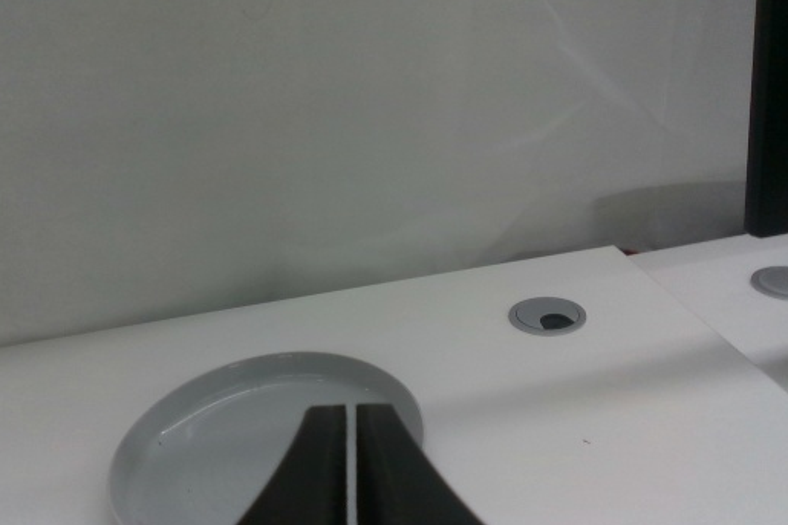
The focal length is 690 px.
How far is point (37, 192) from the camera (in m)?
0.560
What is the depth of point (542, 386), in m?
0.457
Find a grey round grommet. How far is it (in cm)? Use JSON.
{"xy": [540, 316], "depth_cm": 53.8}
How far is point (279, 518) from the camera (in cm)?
8.0
